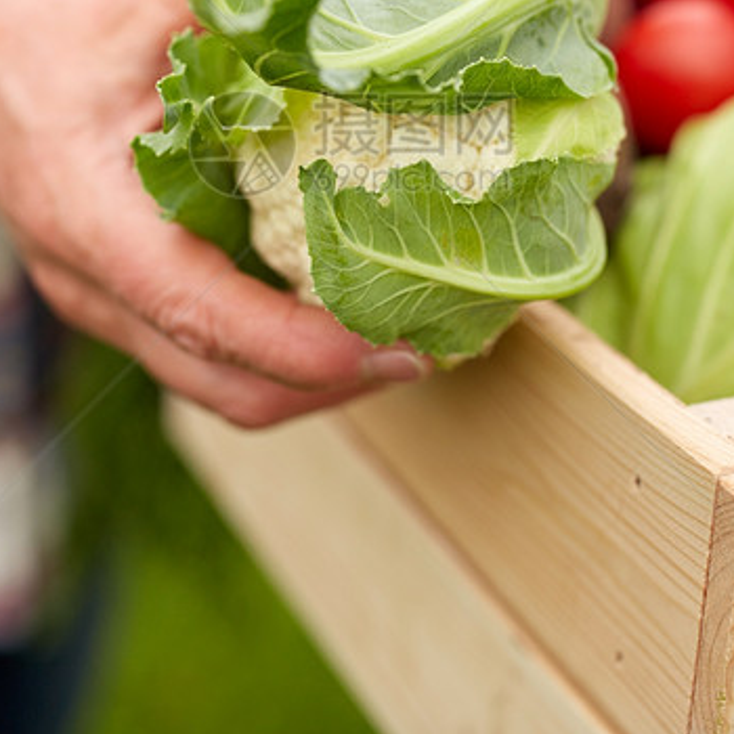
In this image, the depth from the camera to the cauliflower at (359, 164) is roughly twenty-one inches.
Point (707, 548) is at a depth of twenty inches.
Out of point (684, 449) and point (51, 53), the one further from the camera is point (51, 53).
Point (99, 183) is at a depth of twenty-three inches.
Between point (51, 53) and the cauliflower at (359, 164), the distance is five inches.
